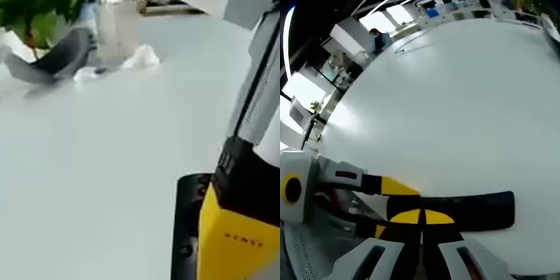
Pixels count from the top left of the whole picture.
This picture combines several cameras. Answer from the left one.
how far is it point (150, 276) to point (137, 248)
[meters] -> About 0.022 meters.
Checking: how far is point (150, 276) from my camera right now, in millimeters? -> About 143 millimeters.
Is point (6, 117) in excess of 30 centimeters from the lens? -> Yes.
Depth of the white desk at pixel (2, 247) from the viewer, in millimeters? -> About 185 millimeters.
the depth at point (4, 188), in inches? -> About 9.9 inches.
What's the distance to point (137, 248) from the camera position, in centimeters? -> About 16.3 centimeters.
